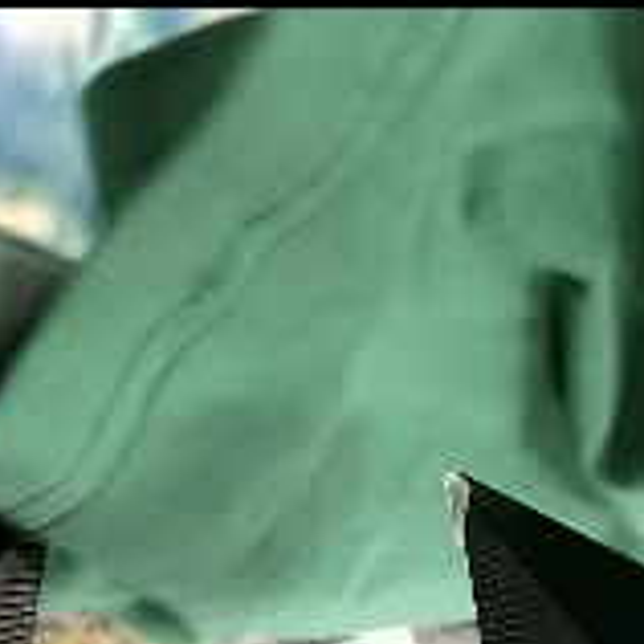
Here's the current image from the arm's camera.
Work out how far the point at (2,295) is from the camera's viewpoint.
roughly 11.8 centimetres
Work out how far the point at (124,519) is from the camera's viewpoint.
roughly 13.9 centimetres
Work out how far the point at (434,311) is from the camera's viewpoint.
roughly 17.5 centimetres
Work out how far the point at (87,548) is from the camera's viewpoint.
roughly 13.5 centimetres
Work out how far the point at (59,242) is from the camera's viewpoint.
roughly 12.5 centimetres
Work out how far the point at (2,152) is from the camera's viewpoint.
roughly 11.3 centimetres
